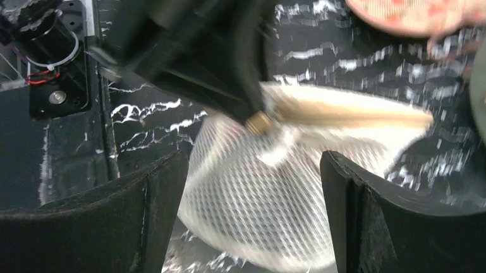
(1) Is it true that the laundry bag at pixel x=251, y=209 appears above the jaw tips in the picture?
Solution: no
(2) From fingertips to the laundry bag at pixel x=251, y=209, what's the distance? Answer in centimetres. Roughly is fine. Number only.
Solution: 5
